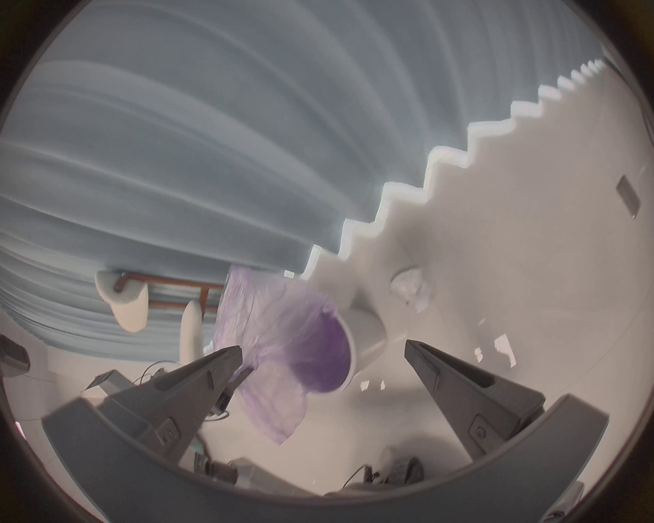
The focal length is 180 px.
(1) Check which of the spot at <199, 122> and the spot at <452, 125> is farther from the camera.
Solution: the spot at <452, 125>
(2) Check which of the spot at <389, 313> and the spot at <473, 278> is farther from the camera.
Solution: the spot at <389, 313>
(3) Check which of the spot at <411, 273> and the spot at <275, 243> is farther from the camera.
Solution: the spot at <275, 243>
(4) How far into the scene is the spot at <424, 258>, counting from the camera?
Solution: approximately 0.478 m
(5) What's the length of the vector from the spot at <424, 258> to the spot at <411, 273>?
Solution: approximately 0.067 m
